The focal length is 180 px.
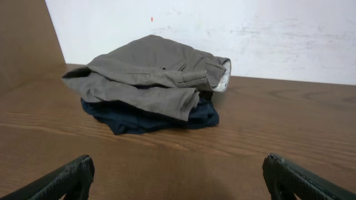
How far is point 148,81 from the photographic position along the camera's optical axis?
289 millimetres

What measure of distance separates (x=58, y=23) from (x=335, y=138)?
836 millimetres

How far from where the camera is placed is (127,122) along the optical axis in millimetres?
338

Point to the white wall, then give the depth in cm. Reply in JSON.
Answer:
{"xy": [251, 33], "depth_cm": 52.5}

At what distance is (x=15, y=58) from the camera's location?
50.3 centimetres

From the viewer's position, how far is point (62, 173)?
0.074 m

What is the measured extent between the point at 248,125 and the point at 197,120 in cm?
11.8

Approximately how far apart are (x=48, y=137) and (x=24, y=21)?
39.5cm

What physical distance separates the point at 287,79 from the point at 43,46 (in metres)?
0.802

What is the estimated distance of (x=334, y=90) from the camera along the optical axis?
523 millimetres

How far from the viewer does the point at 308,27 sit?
49.2 cm

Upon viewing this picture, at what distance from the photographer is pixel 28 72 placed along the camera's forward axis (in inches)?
21.57

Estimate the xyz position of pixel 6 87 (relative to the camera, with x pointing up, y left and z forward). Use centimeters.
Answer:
(3.5, 47.2, 48.8)

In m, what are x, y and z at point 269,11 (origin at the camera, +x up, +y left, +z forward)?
(0.244, -0.246, 0.487)

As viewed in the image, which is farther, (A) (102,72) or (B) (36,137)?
(B) (36,137)

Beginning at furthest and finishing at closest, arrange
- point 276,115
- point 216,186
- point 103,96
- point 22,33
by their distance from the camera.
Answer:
point 22,33
point 276,115
point 103,96
point 216,186

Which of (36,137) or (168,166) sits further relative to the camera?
(36,137)

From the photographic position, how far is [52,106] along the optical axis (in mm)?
436
